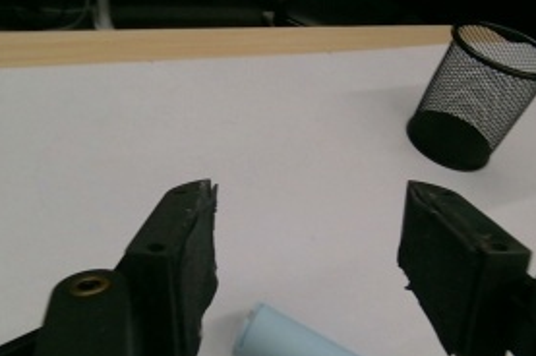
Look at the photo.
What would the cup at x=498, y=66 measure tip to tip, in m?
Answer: about 0.131 m
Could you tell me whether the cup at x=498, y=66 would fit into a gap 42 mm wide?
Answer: no
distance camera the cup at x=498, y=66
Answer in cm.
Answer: about 30.7 cm
